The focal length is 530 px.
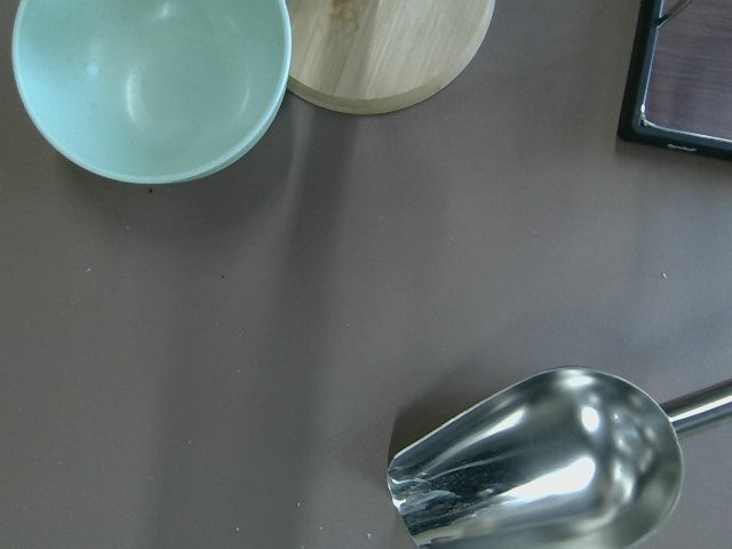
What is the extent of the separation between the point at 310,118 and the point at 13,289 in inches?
7.88

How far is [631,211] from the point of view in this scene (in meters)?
0.304

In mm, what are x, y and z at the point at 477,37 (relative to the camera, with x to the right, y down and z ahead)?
(63, -134, 301)

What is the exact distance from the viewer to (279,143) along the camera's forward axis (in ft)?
1.010

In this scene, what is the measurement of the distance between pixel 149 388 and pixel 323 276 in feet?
0.391

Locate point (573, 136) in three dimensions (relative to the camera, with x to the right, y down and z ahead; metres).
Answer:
(0.119, -0.079, 0.306)

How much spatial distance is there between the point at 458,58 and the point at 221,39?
0.444 feet

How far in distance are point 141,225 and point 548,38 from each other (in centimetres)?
26.1

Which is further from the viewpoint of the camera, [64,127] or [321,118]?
[321,118]

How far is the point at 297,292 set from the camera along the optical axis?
306 millimetres

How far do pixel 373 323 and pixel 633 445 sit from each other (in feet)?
0.488

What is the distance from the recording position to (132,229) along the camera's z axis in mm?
308

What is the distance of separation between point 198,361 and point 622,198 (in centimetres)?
26.2

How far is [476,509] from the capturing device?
28.4cm

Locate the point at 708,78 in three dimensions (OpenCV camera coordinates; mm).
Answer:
(195, -111, 301)

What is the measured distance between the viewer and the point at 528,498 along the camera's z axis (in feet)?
0.920

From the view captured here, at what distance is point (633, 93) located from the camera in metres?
0.300

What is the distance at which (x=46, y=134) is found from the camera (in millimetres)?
252

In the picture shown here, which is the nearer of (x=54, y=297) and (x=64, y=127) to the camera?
(x=64, y=127)

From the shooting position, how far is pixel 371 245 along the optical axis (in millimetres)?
306

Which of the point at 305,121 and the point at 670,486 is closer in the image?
the point at 670,486
